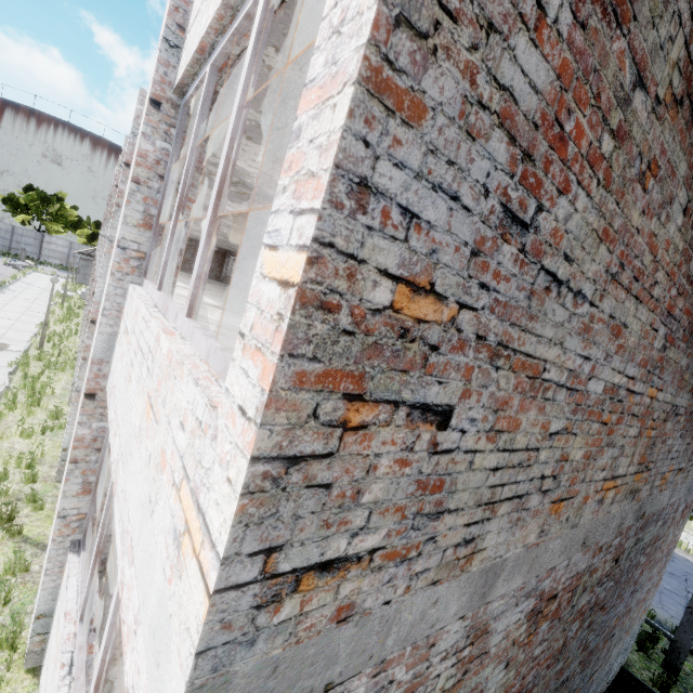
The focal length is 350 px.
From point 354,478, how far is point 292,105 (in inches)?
172

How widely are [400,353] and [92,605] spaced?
4.95m

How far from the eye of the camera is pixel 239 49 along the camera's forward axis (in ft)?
9.27

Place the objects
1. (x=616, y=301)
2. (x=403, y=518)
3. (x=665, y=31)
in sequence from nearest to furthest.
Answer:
(x=403, y=518), (x=665, y=31), (x=616, y=301)

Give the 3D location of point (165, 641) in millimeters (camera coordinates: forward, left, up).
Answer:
(1148, 601, -978)

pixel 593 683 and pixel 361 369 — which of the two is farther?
pixel 593 683

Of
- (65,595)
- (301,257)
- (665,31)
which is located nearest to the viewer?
(301,257)

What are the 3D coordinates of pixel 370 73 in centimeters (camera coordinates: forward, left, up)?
(81, -6, 64)

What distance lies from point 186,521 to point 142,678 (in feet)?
2.17

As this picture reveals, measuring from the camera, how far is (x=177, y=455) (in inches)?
55.1

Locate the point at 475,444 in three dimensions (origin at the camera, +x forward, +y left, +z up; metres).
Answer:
(1.52, -0.57, -0.43)

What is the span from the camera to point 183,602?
3.54ft

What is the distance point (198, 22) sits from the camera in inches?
123

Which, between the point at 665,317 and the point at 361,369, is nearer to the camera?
the point at 361,369

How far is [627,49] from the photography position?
1.39 meters

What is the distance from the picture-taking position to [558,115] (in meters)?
1.25

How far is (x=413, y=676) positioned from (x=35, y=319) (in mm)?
26227

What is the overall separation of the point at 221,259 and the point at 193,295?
36.1 metres

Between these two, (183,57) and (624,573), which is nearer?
(183,57)

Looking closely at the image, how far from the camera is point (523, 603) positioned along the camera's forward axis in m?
2.49

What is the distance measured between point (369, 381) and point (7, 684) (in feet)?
22.6

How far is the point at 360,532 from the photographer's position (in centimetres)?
122

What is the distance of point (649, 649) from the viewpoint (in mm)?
8219
